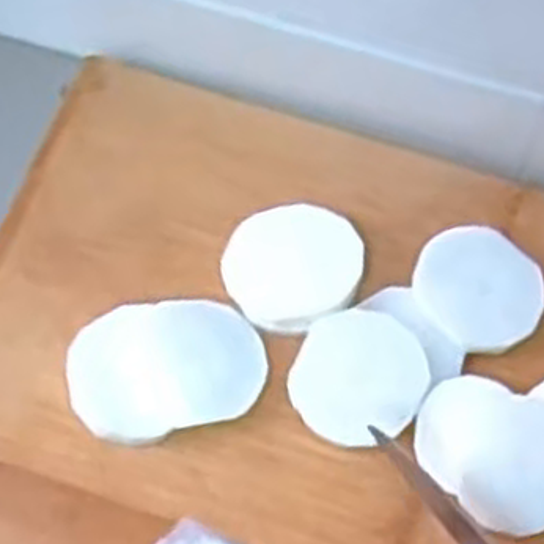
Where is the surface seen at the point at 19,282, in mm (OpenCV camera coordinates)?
(-128, 6, 601)

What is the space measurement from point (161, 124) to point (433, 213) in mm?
152

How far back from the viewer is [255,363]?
56.8 cm

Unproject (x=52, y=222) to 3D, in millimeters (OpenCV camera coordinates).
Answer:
(-114, -25, 614)

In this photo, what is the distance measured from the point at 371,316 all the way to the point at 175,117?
0.516ft

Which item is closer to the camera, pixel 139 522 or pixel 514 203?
pixel 139 522

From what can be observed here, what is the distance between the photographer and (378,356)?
55.9 centimetres

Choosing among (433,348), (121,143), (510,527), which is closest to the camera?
(510,527)

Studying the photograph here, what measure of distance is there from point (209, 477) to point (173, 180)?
161 millimetres

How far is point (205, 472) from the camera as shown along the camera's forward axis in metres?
0.554

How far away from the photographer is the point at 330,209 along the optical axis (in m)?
0.594

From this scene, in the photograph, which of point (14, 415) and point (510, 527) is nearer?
point (510, 527)

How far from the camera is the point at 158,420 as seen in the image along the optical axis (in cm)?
55.4

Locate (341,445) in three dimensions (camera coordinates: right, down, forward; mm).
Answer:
(33, 82, 549)

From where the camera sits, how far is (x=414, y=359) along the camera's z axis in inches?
22.06

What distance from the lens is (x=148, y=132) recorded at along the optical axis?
628 mm

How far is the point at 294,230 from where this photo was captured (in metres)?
0.587

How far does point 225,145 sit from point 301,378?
0.461 feet

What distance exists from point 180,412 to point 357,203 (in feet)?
0.483

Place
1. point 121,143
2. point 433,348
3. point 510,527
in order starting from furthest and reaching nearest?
point 121,143 → point 433,348 → point 510,527

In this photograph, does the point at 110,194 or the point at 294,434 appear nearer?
the point at 294,434

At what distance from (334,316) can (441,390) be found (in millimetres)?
63

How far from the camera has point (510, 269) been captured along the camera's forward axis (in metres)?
0.580
